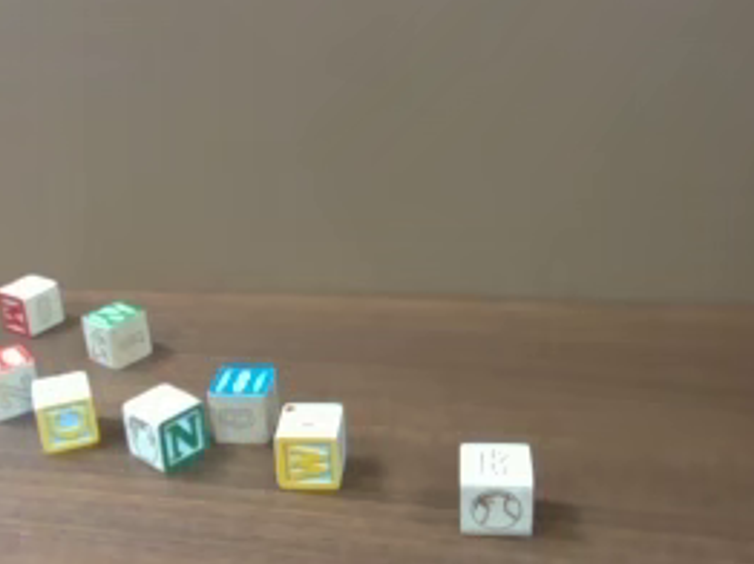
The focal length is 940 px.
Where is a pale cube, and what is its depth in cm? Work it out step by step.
Pixel: (499, 464)
Endpoints: (497, 444), (497, 533)
Apparent size = 533 - 444 = 89 px
True size ≈ 3.8 cm
Distance from the camera = focal length * true size / apparent size = 940 * 3.8 / 89 = 40.1 cm
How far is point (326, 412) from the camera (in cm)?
44.9
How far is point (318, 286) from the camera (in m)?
0.663
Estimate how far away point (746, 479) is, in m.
0.422
